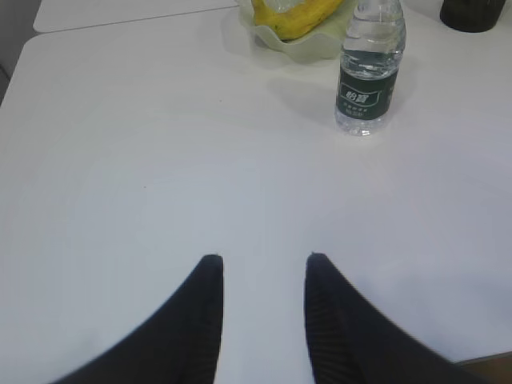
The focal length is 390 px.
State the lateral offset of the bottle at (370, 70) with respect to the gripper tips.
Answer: 10.6 cm right
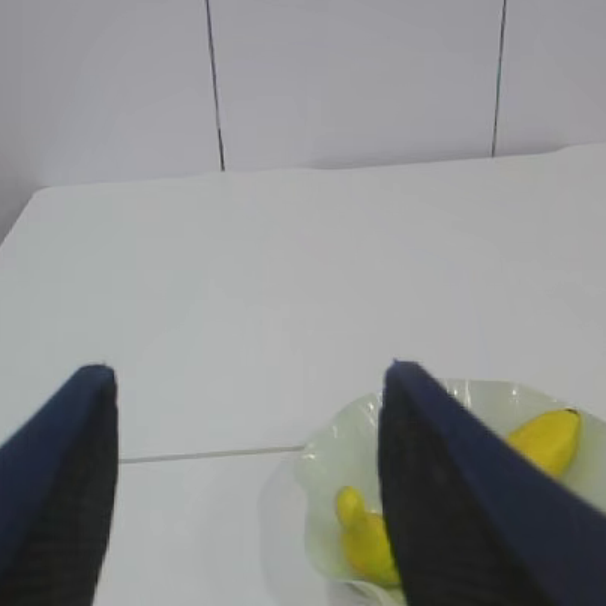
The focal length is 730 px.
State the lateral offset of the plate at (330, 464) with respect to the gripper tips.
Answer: 5.9 cm right
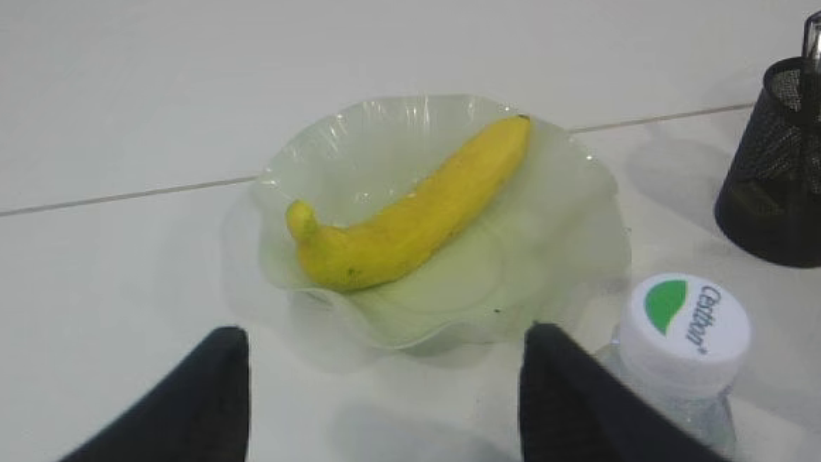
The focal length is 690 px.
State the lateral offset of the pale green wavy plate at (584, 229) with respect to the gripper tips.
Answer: 12.0 cm right
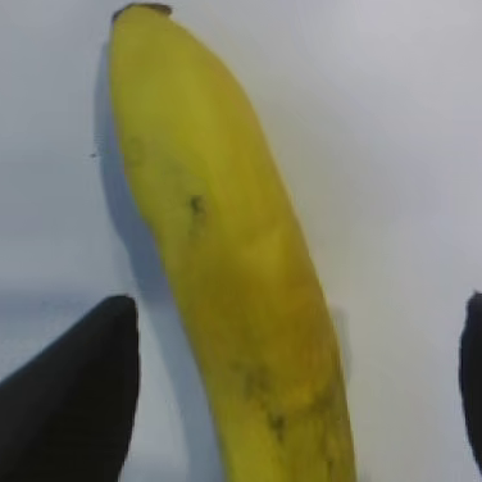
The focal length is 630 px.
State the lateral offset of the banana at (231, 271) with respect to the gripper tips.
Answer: 1.5 cm left
